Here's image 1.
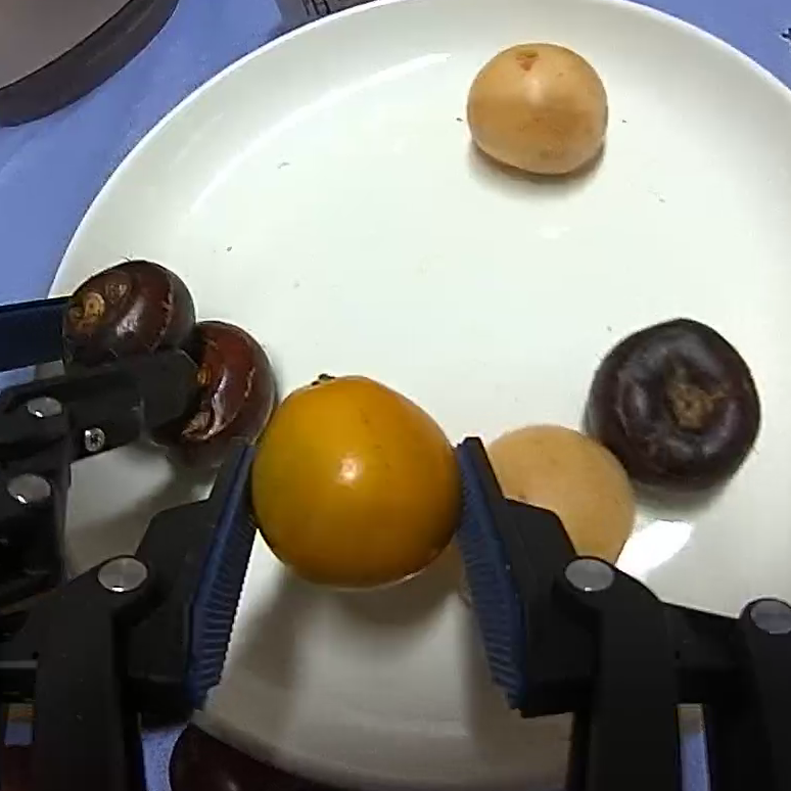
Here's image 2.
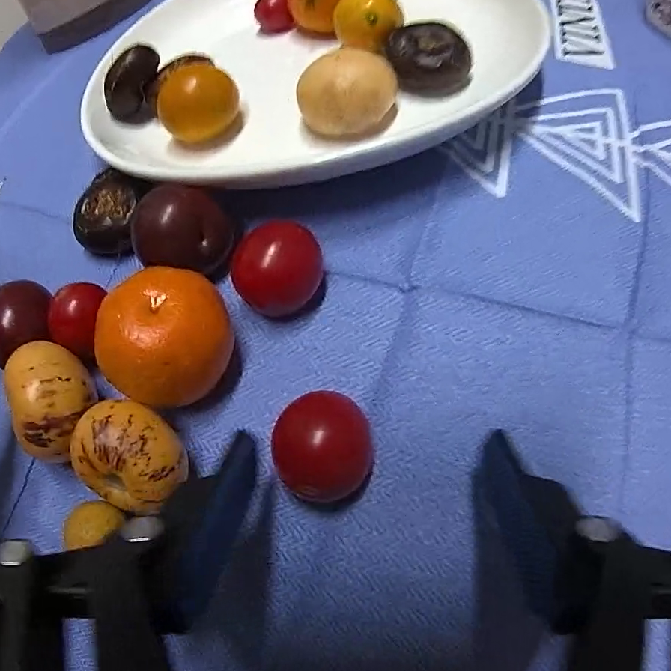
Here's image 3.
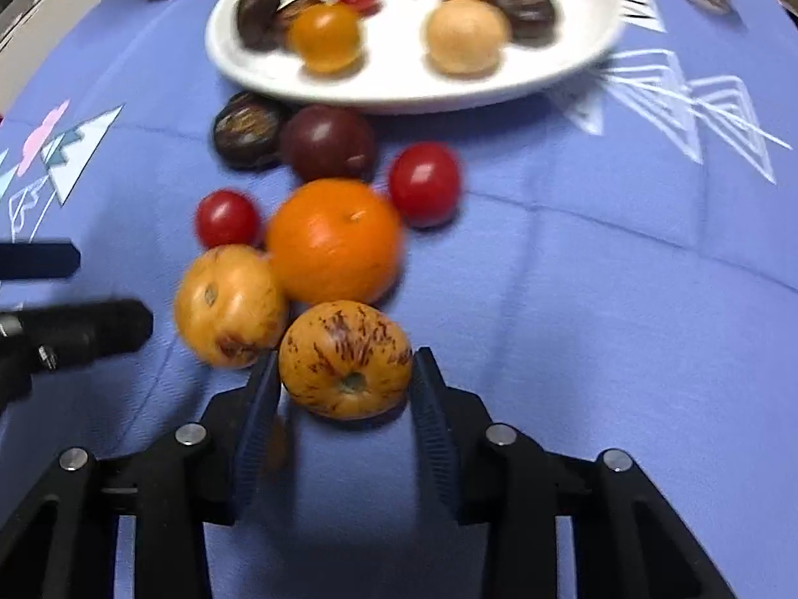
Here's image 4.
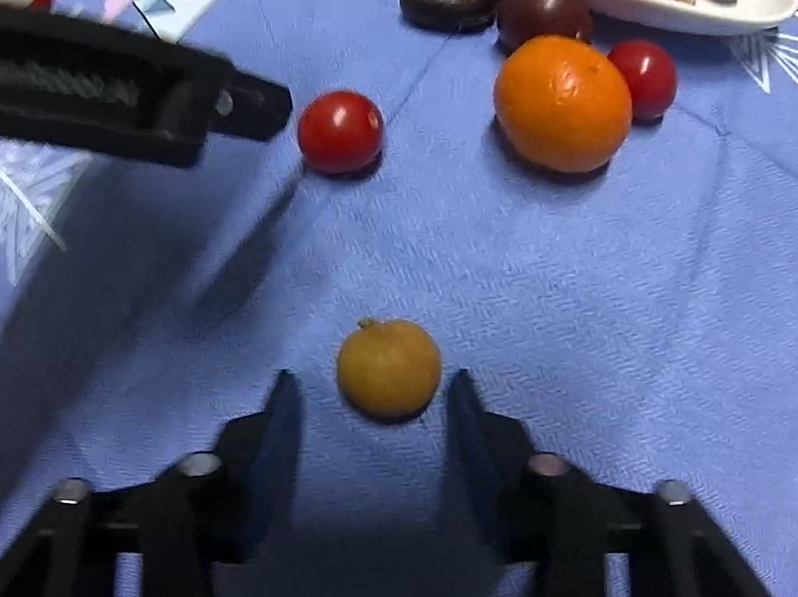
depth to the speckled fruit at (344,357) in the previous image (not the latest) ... 4 inches
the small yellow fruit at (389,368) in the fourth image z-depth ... 4 inches
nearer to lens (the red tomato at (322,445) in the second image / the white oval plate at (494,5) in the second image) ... the red tomato
